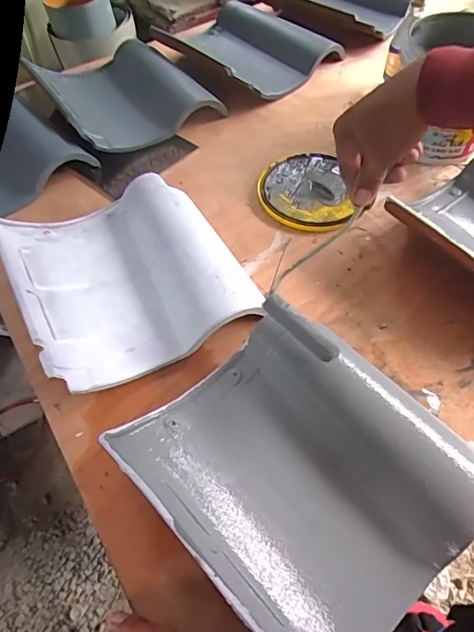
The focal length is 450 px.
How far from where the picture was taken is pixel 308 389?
1.830 feet

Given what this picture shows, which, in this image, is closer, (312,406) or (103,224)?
(312,406)

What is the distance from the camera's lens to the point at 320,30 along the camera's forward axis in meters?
1.059

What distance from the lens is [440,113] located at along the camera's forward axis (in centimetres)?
37.8

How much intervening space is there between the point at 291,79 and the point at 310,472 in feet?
2.810

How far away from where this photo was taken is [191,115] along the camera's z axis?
914mm

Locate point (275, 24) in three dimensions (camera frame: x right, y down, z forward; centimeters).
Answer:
(9.3, -70.5, 110.0)

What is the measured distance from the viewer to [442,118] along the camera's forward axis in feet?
1.252

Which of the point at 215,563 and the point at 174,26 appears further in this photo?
the point at 174,26

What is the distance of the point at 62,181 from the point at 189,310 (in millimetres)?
421

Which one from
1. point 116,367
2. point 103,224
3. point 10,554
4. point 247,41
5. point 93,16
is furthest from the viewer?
point 93,16

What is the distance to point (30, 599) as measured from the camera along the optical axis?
1.147 m

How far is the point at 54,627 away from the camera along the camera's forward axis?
111.2 centimetres

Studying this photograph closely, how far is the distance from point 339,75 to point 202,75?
0.322 metres

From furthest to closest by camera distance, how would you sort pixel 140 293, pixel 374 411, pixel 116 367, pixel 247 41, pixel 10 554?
pixel 10 554
pixel 247 41
pixel 140 293
pixel 116 367
pixel 374 411

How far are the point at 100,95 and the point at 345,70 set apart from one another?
56.3 cm

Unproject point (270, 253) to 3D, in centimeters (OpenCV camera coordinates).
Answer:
(5.3, -10.0, 72.8)

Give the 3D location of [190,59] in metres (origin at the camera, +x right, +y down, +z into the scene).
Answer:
(-0.103, -0.565, 1.002)

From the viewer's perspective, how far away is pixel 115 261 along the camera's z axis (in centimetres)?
70.0

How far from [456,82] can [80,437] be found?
0.531 m

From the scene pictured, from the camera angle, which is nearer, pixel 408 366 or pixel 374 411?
pixel 374 411

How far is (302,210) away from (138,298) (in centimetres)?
31.6

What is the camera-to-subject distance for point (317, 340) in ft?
1.708
